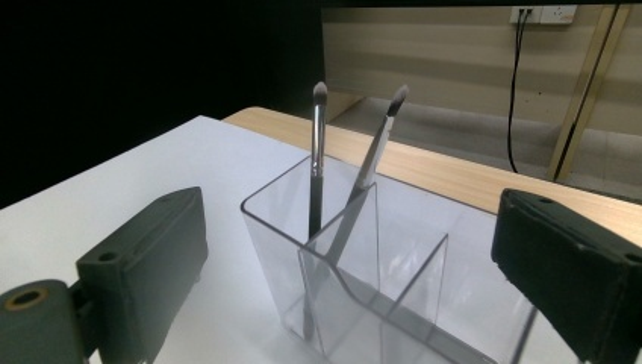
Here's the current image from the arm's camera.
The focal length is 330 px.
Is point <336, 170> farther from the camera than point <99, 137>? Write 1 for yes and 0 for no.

0

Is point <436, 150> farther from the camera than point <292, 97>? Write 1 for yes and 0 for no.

1

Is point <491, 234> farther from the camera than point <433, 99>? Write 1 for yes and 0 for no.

0

